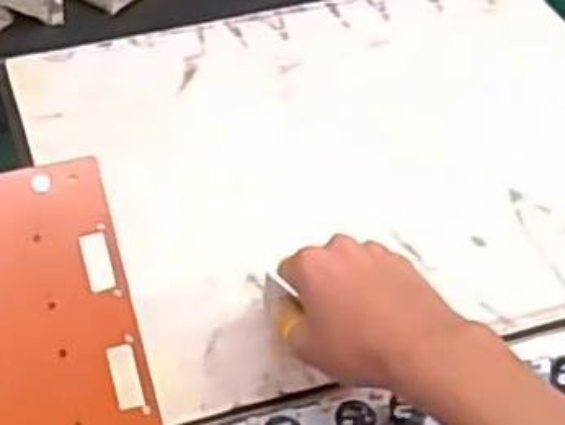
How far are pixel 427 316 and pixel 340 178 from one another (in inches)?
9.46

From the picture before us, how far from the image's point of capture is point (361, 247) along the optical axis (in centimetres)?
58.5

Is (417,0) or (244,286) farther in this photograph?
(417,0)

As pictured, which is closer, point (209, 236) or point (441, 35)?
point (209, 236)

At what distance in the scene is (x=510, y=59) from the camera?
2.812 feet

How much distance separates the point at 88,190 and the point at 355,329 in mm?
155

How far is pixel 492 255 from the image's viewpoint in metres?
0.707

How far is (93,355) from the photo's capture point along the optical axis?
1.674 ft

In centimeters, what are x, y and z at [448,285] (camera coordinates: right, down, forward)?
(10.9, 4.7, 69.6)

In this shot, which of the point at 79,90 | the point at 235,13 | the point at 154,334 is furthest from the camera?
the point at 235,13

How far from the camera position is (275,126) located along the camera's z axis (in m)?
0.788

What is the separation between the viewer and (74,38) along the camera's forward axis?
2.792 feet

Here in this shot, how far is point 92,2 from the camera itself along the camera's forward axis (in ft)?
2.912

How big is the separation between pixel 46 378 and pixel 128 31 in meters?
0.434

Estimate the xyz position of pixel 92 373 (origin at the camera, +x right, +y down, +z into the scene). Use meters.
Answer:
(-0.094, 0.080, 0.508)

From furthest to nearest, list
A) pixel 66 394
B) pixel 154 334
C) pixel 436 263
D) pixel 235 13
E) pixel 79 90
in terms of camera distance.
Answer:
1. pixel 235 13
2. pixel 79 90
3. pixel 436 263
4. pixel 154 334
5. pixel 66 394

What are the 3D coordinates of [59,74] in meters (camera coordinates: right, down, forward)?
(-0.180, -0.111, 0.810)

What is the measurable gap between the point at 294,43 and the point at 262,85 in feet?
0.196

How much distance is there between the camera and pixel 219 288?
2.199ft

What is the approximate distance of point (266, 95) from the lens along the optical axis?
2.660ft

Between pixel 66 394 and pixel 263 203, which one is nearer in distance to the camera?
pixel 66 394

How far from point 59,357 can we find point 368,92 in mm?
402

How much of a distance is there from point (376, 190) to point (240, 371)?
0.186m
